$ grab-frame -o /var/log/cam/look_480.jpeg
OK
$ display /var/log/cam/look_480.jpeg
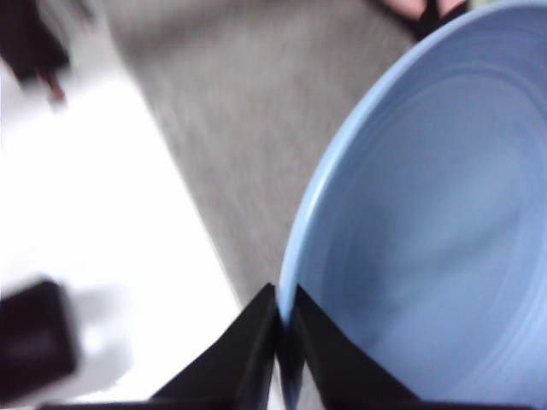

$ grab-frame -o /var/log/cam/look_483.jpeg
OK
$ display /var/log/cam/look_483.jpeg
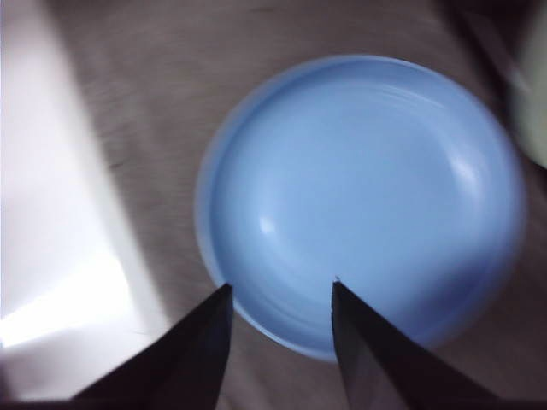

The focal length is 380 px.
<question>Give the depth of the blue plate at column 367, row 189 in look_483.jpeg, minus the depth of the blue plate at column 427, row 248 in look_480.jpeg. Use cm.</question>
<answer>11.0 cm</answer>
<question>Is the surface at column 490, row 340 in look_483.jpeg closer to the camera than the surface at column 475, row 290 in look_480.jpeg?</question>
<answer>No</answer>
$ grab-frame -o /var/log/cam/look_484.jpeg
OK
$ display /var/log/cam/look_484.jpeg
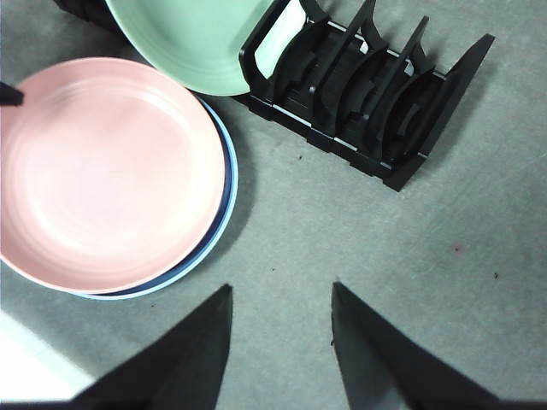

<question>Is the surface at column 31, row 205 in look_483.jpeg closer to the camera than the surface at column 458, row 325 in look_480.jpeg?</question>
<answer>No</answer>
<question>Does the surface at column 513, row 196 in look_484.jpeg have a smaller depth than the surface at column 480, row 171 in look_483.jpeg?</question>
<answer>No</answer>
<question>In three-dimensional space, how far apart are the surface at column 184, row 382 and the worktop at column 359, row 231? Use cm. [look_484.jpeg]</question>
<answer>27.7 cm</answer>
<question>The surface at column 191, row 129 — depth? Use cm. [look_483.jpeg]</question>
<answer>28.5 cm</answer>
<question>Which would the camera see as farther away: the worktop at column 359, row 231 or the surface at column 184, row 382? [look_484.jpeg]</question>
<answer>The worktop at column 359, row 231</answer>
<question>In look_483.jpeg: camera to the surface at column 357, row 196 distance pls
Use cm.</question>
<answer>26.3 cm</answer>
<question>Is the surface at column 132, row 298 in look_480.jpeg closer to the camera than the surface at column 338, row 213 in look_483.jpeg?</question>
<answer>No</answer>
